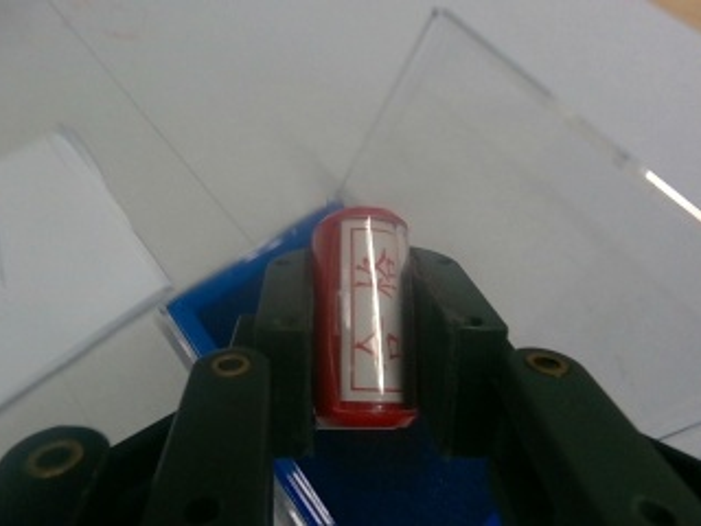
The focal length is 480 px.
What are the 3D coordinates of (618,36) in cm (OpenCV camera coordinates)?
(16.2, -13.8, 29.9)

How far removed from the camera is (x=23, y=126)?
223 millimetres

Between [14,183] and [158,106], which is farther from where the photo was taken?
[158,106]

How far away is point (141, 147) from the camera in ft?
0.734

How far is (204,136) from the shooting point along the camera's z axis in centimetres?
23.1

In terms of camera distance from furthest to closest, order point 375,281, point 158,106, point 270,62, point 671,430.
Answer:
point 270,62, point 158,106, point 671,430, point 375,281

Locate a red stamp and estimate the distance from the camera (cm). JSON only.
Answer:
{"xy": [362, 318], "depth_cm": 9.0}

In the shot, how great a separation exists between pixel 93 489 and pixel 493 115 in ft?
0.827

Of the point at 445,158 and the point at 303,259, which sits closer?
the point at 303,259

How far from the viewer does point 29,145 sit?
21.6 centimetres

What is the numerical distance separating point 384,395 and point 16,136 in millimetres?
232

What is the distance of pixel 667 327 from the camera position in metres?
0.211

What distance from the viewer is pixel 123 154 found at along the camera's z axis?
221mm

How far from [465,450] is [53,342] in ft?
0.546

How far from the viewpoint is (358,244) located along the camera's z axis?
96 mm

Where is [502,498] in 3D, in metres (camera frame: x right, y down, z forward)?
(0.022, 0.035, 0.072)

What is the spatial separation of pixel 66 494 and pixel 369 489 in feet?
0.399

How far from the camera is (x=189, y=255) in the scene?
20.1 cm
